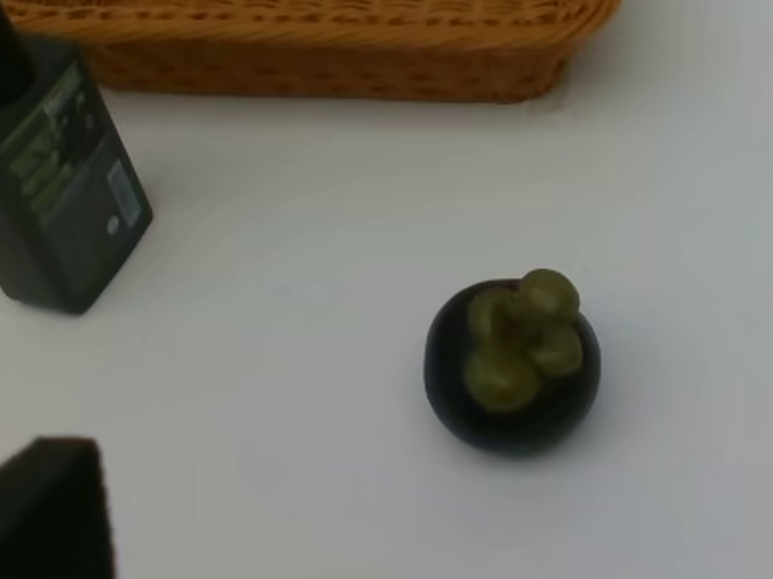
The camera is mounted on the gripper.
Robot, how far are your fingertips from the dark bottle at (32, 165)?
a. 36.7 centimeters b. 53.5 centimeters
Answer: a
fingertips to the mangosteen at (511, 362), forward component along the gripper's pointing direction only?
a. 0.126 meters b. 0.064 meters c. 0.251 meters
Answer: c
